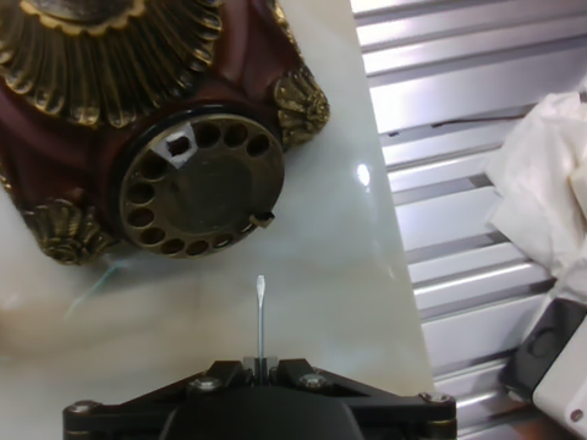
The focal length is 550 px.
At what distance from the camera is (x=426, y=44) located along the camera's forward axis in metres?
0.370

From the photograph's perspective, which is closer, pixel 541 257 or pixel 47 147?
pixel 47 147

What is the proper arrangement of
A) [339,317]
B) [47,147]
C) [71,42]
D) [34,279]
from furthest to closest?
[339,317], [34,279], [47,147], [71,42]

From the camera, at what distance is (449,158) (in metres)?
0.373

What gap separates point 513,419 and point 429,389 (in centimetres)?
6.5

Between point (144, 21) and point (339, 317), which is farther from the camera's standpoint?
point (339, 317)

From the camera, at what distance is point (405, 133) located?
0.368 meters

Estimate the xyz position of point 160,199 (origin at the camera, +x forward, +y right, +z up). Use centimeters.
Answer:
(24.7, -6.0, 0.9)

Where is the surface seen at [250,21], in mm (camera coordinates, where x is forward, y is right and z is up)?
(283, -22, 102)

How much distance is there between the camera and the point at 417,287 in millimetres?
370

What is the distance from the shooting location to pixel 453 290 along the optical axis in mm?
375

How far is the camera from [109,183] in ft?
0.785

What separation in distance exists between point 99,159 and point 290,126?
0.106m

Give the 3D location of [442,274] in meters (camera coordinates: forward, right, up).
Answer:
(0.373, 0.099, -0.036)

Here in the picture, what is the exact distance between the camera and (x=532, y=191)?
378 mm

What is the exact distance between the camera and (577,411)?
0.316 meters

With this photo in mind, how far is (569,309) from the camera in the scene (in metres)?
0.367

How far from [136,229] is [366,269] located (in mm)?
165

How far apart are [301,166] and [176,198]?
121 millimetres

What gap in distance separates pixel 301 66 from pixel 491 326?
216 millimetres

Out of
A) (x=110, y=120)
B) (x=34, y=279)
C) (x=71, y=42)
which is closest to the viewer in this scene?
(x=71, y=42)

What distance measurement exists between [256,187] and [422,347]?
0.175 m
